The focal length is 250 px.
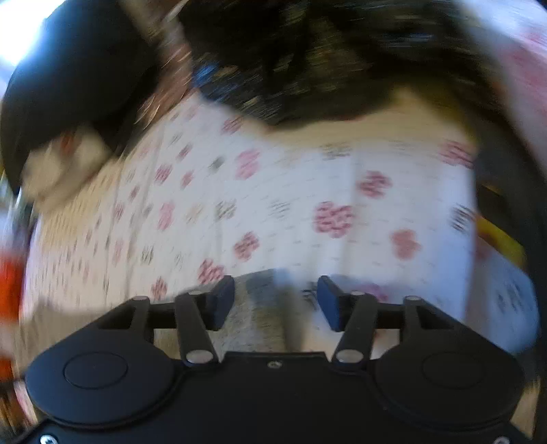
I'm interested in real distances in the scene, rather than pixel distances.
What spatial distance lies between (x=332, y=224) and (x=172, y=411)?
0.157 meters

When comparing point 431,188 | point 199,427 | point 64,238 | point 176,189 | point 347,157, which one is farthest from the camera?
point 64,238

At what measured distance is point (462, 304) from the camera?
0.390 ft

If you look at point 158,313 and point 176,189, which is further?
point 176,189

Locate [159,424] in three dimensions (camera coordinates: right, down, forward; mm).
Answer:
(-23, 39, 34)

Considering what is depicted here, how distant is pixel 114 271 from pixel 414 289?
0.336m

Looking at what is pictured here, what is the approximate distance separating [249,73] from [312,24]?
82mm

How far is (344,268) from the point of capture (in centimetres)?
16.3

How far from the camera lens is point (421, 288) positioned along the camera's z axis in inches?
5.32

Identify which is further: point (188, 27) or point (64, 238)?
point (64, 238)

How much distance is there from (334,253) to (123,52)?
0.493 meters

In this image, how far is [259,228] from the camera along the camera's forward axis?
20.5 centimetres

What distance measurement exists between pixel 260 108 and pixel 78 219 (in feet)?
1.563

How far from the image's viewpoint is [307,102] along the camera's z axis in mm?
181

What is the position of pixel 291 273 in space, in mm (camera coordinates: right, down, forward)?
(10, 35, 179)

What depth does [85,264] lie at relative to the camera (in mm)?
340

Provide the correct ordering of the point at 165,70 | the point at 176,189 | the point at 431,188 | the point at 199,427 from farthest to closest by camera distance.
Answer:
the point at 165,70
the point at 176,189
the point at 431,188
the point at 199,427

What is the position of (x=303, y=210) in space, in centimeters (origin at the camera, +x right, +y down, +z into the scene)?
(2.0, -1.1, 19.3)

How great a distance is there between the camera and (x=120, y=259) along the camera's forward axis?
0.286m

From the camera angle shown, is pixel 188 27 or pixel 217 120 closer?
pixel 188 27

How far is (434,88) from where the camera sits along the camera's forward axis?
17.4 cm

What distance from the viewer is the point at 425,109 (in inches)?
6.84

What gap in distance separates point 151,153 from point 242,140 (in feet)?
0.587
